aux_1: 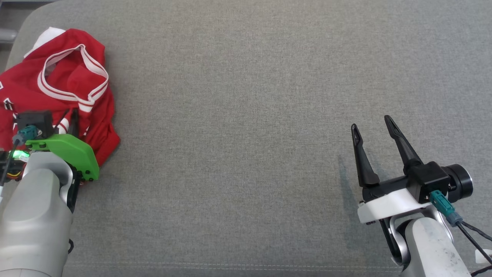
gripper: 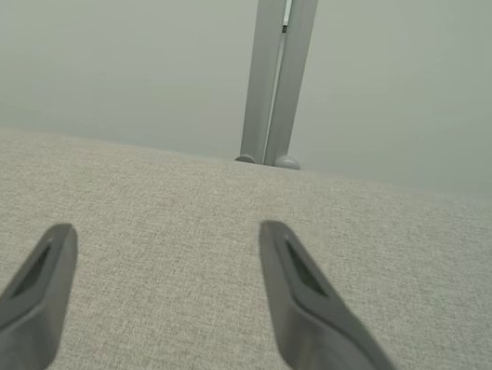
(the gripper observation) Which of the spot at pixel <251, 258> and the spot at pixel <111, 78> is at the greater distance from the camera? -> The spot at pixel <111, 78>.
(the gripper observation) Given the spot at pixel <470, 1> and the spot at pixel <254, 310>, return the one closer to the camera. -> The spot at pixel <254, 310>.
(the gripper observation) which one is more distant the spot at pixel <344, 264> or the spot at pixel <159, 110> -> The spot at pixel <159, 110>.
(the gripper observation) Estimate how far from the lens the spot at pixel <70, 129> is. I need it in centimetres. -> 71.0 cm.
